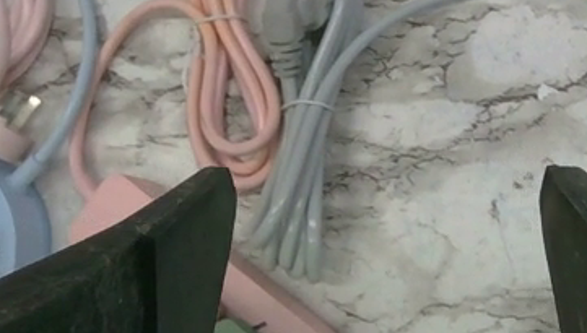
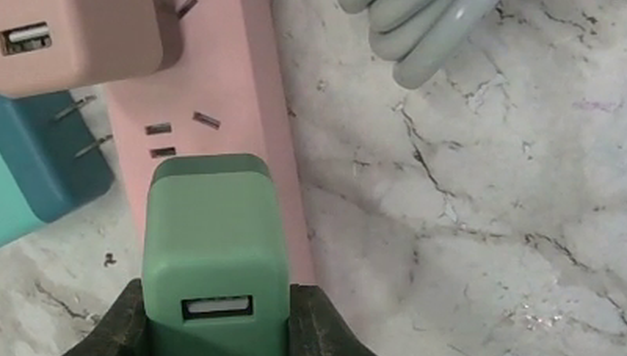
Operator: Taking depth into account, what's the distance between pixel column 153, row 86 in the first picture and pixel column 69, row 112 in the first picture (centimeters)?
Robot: 4.4 cm
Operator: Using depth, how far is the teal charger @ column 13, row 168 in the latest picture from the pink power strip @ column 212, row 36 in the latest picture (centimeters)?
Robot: 7.6 cm
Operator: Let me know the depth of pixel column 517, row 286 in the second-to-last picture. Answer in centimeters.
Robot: 34.3 cm
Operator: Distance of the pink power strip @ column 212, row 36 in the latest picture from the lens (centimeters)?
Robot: 16.9 cm
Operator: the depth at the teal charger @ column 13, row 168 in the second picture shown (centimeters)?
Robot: 19.5 cm
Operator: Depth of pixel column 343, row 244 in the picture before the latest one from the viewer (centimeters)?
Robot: 36.9 cm
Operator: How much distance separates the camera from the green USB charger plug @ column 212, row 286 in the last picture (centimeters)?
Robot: 11.5 cm
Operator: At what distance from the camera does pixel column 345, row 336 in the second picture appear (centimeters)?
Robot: 10.7 cm
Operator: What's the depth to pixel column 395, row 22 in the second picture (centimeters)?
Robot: 14.9 cm
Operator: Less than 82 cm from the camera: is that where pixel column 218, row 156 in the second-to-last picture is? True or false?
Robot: true
